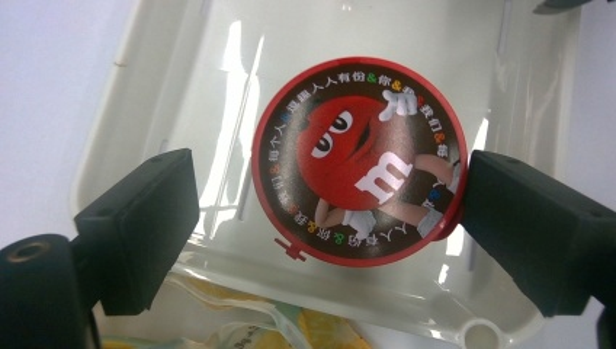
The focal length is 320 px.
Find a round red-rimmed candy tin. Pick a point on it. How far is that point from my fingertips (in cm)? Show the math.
Where the fingertips would meet: pixel (336, 180), depth ~ 11.2 cm
Round red-rimmed candy tin: pixel (361, 146), depth ~ 9.3 cm
Ahead = object depth - fingertip depth = 9.3 - 11.2 = -1.9 cm
Right of the fingertips ~ 0.6 cm
Down from the fingertips ~ -1.0 cm
Distance = sqrt(ahead**2 + right**2 + down**2) = sqrt((-1.9)**2 + 0.6**2 + (-1.0)**2) = 2.2 cm
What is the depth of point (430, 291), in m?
0.156
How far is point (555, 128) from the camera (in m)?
0.128
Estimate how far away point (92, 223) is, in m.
0.060
